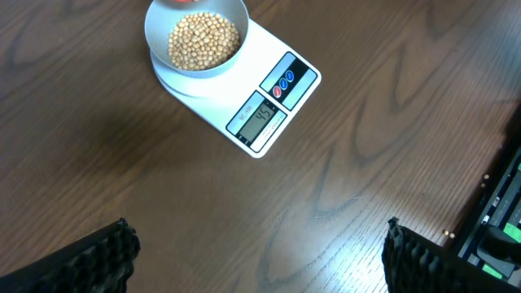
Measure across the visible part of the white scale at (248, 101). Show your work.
Actual span ≈ 15.2 cm
Opposite edges: (199, 115), (265, 30)
Apparent span = √((265 − 199)² + (115 − 30)²) = 108 px
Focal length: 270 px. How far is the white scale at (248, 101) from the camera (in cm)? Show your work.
Depth = focal length × actual span ÷ apparent span = 270 × 15.2 ÷ 108 = 38.0 cm
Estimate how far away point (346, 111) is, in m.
0.381
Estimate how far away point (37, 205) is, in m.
0.343
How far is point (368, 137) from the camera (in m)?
0.375
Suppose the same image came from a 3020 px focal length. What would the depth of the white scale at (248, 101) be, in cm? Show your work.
Depth = focal length × actual span ÷ apparent span = 3020 × 15.2 ÷ 108 = 425.0 cm
